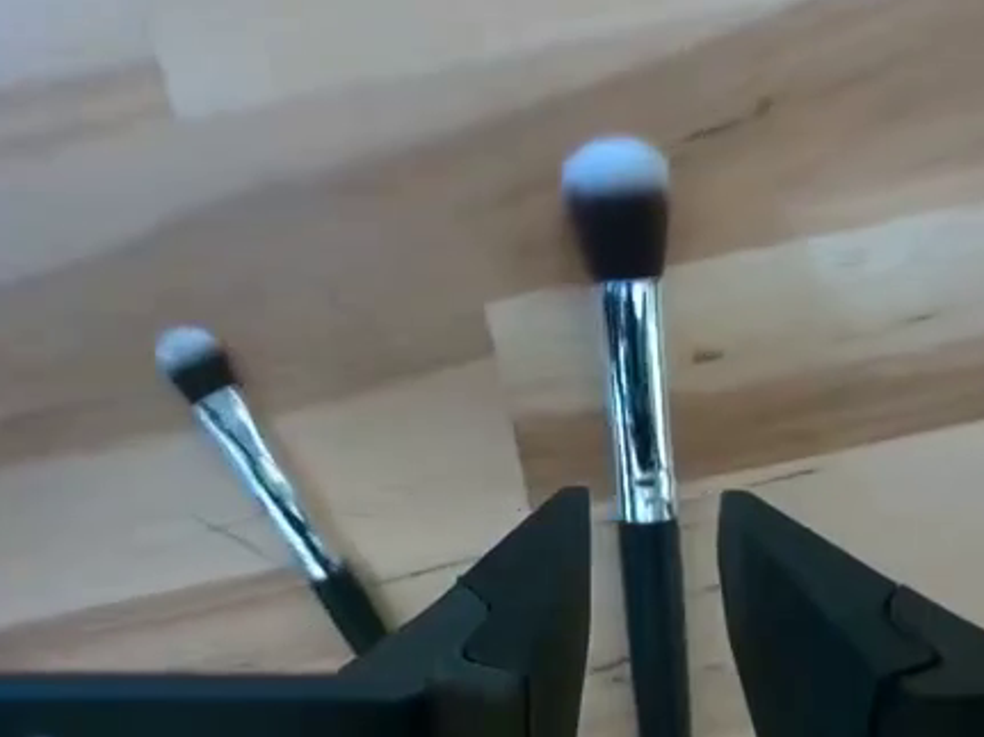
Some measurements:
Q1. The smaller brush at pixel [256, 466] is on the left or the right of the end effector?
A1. I'd say left.

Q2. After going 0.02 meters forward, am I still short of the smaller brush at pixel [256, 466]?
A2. yep

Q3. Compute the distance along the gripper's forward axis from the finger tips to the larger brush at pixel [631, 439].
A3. Approximately 1.3 inches.

